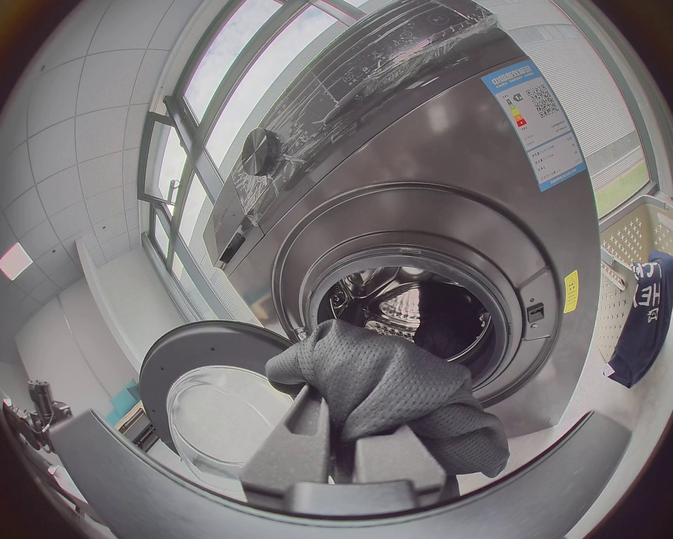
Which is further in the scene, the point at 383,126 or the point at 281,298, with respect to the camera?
the point at 281,298

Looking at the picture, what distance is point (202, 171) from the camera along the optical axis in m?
1.182

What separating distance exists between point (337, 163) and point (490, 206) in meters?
0.151

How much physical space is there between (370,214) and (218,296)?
8.658 feet

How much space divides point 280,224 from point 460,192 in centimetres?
21.1

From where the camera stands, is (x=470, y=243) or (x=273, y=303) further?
(x=273, y=303)

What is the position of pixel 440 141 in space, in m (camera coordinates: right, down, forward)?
(0.088, -0.108, 0.122)

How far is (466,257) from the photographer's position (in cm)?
16.4

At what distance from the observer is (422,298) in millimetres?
512

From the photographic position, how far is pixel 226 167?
3.987 ft

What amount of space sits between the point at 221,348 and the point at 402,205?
14.53 inches

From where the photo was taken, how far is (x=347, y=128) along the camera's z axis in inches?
5.69

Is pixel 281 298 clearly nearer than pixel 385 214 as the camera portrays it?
No

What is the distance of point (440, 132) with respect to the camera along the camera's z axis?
4.63 inches

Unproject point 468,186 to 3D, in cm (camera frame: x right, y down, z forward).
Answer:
(11.5, -7.2, 12.9)

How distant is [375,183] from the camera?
165mm

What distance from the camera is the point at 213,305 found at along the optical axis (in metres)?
2.197
